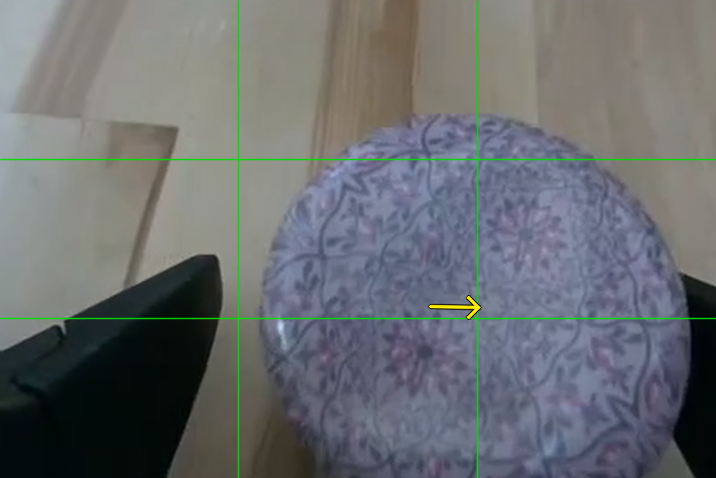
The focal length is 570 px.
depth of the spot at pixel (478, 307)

0.077 m

